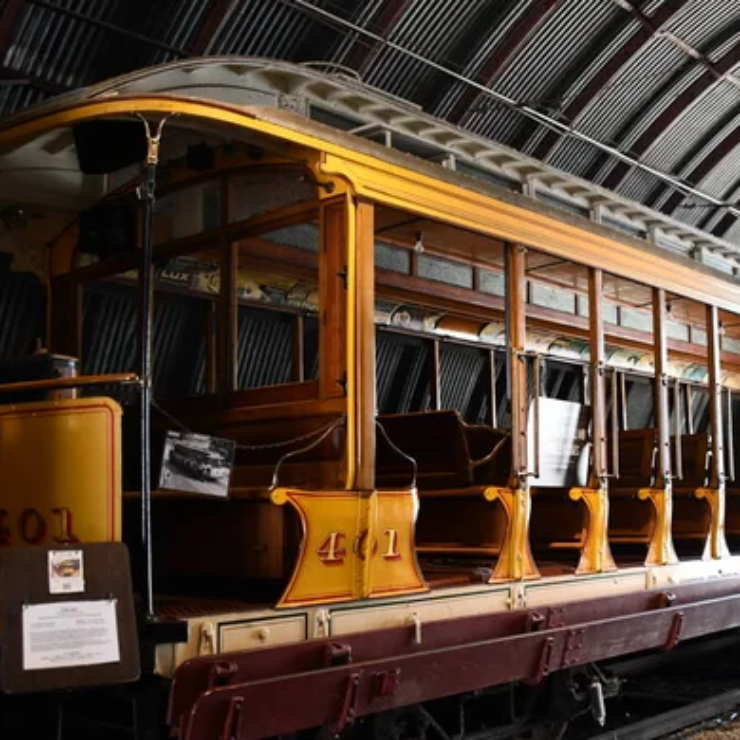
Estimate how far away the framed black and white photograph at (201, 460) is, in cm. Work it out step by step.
Endpoints: (161, 459), (232, 469)
True size ~ 24.4 cm
Apparent size = sqrt((232 - 161)**2 + (469 - 459)**2) = 72 px
Focal length ~ 1050 px
Distance from the camera = focal length * true size / apparent size = 1050 * 24.4 / 72 = 355.8 cm
